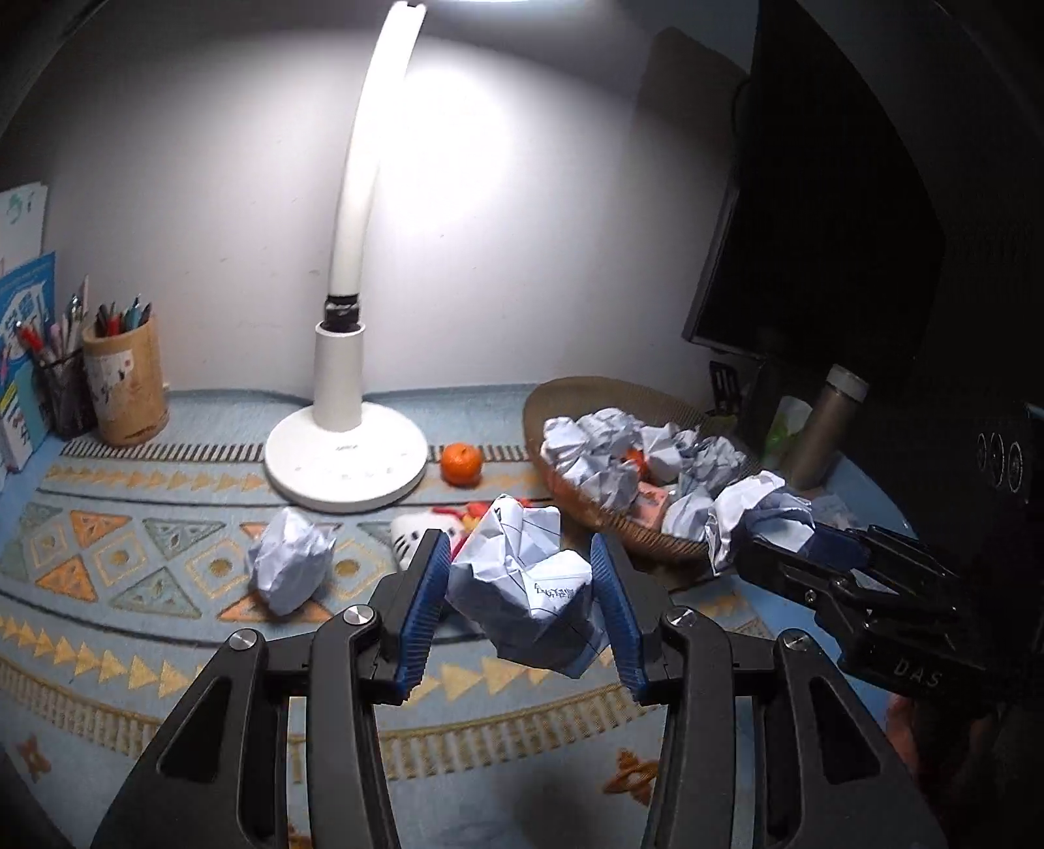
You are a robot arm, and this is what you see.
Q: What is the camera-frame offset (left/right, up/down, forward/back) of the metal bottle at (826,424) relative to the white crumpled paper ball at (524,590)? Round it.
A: 45 centimetres right, then 6 centimetres up, then 36 centimetres forward
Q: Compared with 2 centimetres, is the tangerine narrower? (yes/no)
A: no
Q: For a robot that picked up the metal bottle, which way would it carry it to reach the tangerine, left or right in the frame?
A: left
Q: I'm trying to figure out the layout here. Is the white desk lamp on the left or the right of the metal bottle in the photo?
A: left
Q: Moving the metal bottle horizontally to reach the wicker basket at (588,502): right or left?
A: left
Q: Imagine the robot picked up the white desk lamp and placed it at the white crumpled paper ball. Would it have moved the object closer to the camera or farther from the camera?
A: closer
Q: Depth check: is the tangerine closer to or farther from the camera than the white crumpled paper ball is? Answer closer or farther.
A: farther
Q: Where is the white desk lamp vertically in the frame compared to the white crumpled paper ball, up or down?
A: up
